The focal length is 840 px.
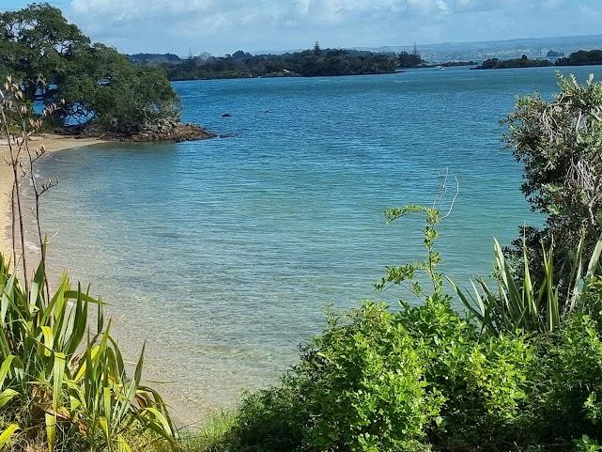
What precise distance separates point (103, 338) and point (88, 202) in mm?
25701

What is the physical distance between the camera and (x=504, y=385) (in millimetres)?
4708

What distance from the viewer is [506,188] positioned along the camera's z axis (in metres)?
27.8

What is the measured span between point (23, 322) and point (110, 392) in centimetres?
72

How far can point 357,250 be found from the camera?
20.0 meters

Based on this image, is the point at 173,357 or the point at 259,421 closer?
the point at 259,421

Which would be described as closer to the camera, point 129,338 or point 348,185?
point 129,338

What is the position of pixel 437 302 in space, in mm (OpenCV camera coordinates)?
(819, 440, 5210)

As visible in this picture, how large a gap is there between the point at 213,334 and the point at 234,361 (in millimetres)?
1549

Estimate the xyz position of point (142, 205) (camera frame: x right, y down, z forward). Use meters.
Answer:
(-5.57, -0.79, 29.59)

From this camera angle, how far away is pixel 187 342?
13.0m

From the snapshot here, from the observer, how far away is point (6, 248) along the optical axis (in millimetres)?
20982

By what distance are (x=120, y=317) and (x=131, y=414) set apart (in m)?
8.99

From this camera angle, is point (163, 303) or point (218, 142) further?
point (218, 142)

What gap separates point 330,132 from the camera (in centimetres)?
5922

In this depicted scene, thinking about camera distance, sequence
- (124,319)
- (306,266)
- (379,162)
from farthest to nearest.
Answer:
(379,162) > (306,266) > (124,319)

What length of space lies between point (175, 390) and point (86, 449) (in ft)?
17.4

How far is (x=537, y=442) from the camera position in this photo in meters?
4.79

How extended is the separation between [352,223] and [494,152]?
17229 millimetres

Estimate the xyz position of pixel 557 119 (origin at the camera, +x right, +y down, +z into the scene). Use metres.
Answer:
(2.32, -0.97, 7.60)

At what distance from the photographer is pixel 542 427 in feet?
15.7

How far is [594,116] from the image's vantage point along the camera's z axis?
7469mm

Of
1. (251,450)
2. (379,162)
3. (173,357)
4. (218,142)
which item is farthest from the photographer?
(218,142)
